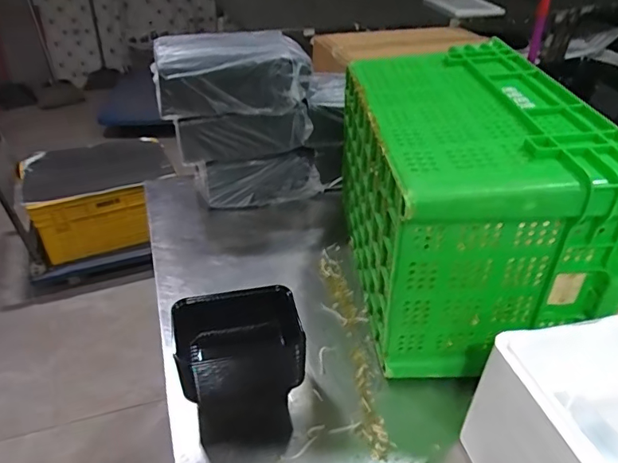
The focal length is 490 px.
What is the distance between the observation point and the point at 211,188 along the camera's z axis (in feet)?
3.84

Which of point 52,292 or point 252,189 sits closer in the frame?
point 252,189

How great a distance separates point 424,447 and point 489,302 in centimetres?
23.5

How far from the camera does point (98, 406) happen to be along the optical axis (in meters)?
1.66

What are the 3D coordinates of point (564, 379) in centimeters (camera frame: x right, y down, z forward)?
(35.0, 20.3, 70.6)

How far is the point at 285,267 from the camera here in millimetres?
1068

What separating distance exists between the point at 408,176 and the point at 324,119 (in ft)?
1.82

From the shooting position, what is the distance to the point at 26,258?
6.392ft

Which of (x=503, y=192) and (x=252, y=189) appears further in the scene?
(x=252, y=189)

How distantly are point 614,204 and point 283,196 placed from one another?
29.83 inches

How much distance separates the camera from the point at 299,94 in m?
1.09

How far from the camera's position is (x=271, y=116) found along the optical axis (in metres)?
1.11

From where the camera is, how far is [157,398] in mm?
1620

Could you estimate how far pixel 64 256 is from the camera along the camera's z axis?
196.3 cm

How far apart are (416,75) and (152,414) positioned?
4.340 ft

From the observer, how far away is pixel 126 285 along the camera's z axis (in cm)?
209.3

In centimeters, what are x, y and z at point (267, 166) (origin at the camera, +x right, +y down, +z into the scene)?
(-10.2, -15.9, 120.3)

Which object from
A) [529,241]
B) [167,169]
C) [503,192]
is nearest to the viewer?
[503,192]

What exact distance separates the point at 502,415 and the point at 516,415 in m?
0.02

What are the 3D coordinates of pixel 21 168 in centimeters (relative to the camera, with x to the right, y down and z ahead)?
(-117.3, -25.9, 192.9)

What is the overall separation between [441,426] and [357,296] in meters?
0.30

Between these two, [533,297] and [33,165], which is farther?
[33,165]

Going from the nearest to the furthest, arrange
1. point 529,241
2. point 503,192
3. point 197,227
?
point 503,192 < point 529,241 < point 197,227
